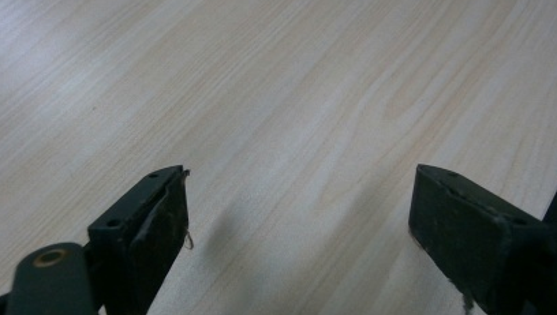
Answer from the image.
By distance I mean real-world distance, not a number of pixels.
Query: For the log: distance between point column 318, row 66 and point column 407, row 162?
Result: 6.2 cm
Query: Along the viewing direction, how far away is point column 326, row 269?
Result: 10.4 cm
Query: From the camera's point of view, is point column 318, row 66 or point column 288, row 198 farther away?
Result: Point column 318, row 66
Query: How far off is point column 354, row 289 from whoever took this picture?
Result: 10.1 cm
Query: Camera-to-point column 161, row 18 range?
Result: 17.1 cm
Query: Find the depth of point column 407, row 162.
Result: 11.9 cm
